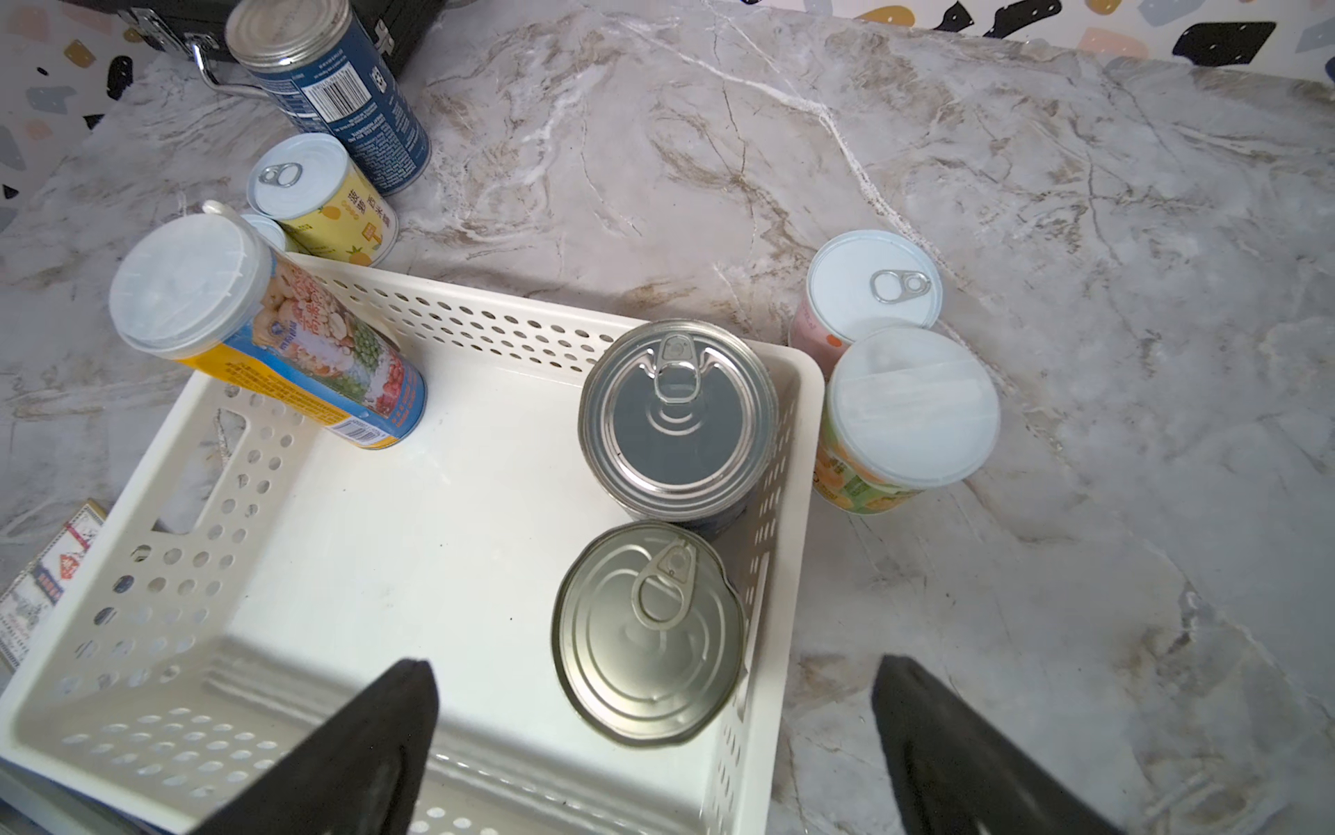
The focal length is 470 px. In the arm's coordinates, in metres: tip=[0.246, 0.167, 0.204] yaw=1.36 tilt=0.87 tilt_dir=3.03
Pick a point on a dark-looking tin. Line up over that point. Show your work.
Dark-looking tin: pixel (646, 618)
Spot straight below the gripper: (684, 658)
Error right in the image ≈ -0.015 m
Error up in the image ≈ 0.012 m
Image right, in the arm's axes = (cos(yaw), sin(yaw)) = (cos(1.36), sin(1.36)) = (0.209, 0.978)
Image up, in the arm's axes = (-sin(yaw), cos(yaw)) = (-0.978, 0.209)
Move = error right · image right + error up · image up = -0.015 · (0.209, 0.978) + 0.012 · (-0.978, 0.209) = (-0.015, -0.012) m
Goal = tip + move = (0.246, 0.167) + (-0.015, -0.012) = (0.231, 0.155) m
Distance to move = √((-0.015)² + (-0.012)²) = 0.019 m
Lined up before moving (within 0.02 m)? 0.019 < 0.02, so yes
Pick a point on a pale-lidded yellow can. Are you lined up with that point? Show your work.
Pale-lidded yellow can: pixel (308, 186)
Spot straight below the gripper: (684, 658)
Error right in the image ≈ -0.267 m
Error up in the image ≈ 0.275 m
Image right, in the arm's axes = (cos(yaw), sin(yaw)) = (cos(1.36), sin(1.36)) = (0.209, 0.978)
Image up, in the arm's axes = (-sin(yaw), cos(yaw)) = (-0.978, 0.209)
Move = error right · image right + error up · image up = -0.267 · (0.209, 0.978) + 0.275 · (-0.978, 0.209) = (-0.325, -0.204) m
Goal = tip + move = (0.246, 0.167) + (-0.325, -0.204) = (-0.079, -0.037) m
Distance to move = √((-0.325)² + (-0.204)²) = 0.384 m
Lined up (within 0.02 m)? 0.384 ≥ 0.02, so no
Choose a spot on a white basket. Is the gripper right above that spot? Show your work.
White basket: pixel (350, 561)
Spot straight below the gripper: (684, 658)
Error right in the image ≈ -0.221 m
Error up in the image ≈ 0.044 m
Image right, in the arm's axes = (cos(yaw), sin(yaw)) = (cos(1.36), sin(1.36)) = (0.209, 0.978)
Image up, in the arm's axes = (-sin(yaw), cos(yaw)) = (-0.978, 0.209)
Move = error right · image right + error up · image up = -0.221 · (0.209, 0.978) + 0.044 · (-0.978, 0.209) = (-0.089, -0.207) m
Goal = tip + move = (0.246, 0.167) + (-0.089, -0.207) = (0.157, -0.040) m
Distance to move = √((-0.089)² + (-0.207)²) = 0.225 m
Lined up (within 0.02 m)? 0.225 ≥ 0.02, so no
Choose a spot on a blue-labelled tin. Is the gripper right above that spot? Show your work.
Blue-labelled tin: pixel (303, 47)
Spot straight below the gripper: (684, 658)
Error right in the image ≈ -0.246 m
Error up in the image ≈ 0.332 m
Image right, in the arm's axes = (cos(yaw), sin(yaw)) = (cos(1.36), sin(1.36)) = (0.209, 0.978)
Image up, in the arm's axes = (-sin(yaw), cos(yaw)) = (-0.978, 0.209)
Move = error right · image right + error up · image up = -0.246 · (0.209, 0.978) + 0.332 · (-0.978, 0.209) = (-0.376, -0.171) m
Goal = tip + move = (0.246, 0.167) + (-0.376, -0.171) = (-0.130, -0.004) m
Distance to move = √((-0.376)² + (-0.171)²) = 0.413 m
Lined up (within 0.02 m)? 0.413 ≥ 0.02, so no
